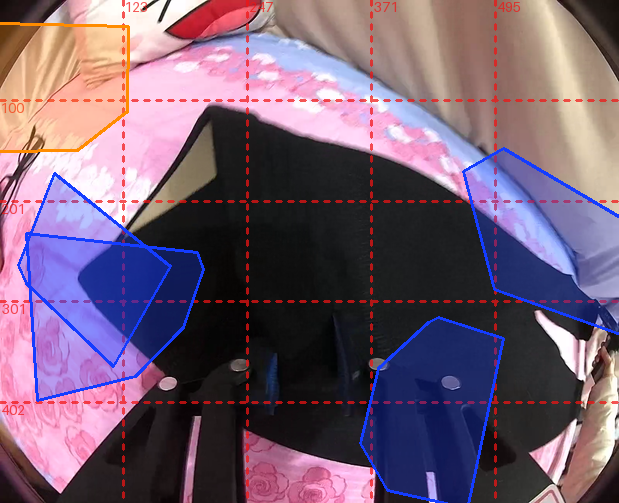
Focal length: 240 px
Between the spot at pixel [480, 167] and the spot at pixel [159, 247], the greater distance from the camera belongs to the spot at pixel [480, 167].
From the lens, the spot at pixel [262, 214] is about 0.141 meters away.
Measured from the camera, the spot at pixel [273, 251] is 0.134 meters away.
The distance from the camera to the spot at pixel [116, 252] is 0.109 meters.
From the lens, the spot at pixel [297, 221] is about 0.144 meters away.
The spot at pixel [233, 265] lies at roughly 0.128 meters from the camera.
